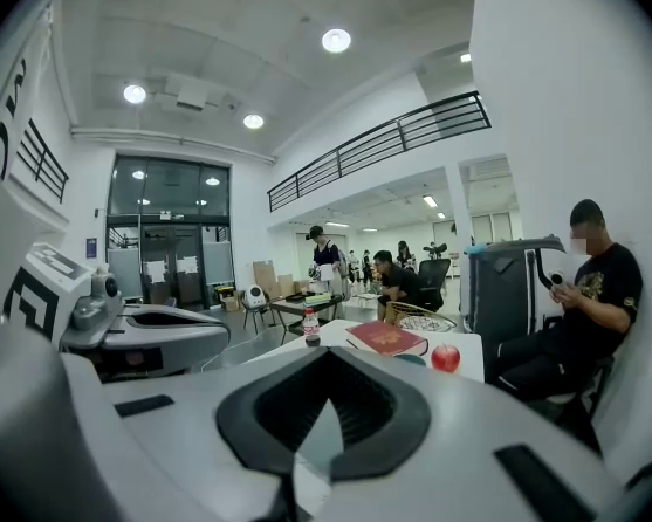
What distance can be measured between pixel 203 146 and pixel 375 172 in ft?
16.922

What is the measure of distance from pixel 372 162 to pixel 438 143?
1.313 m

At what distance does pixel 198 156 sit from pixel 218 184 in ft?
3.580

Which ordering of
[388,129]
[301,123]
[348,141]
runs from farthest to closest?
1. [301,123]
2. [348,141]
3. [388,129]

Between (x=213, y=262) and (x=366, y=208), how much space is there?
487.3cm

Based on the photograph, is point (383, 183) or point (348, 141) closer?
point (383, 183)

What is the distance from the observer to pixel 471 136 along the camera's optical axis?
1892 millimetres

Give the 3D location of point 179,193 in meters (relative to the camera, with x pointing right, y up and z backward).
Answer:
(-4.349, 2.018, -4.230)

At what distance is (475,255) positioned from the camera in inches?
41.46

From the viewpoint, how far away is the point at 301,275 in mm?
6873

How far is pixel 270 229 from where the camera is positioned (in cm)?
600.4

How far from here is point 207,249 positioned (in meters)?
4.856

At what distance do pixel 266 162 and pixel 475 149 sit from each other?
607.5 centimetres

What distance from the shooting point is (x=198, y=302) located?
4593mm

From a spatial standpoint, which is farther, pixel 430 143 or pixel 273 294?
pixel 273 294

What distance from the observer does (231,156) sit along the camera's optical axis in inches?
195.18

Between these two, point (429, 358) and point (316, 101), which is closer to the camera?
point (429, 358)

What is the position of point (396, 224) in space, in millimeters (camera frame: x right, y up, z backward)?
(2400, 1269, -5774)

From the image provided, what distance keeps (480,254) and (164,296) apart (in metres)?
6.416

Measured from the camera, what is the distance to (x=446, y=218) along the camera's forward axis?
5.280 metres

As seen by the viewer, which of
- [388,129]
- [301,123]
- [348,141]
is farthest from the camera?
[301,123]

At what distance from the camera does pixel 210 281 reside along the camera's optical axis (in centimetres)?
487.1

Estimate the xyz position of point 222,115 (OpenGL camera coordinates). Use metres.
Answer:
(-2.896, 4.111, -3.757)
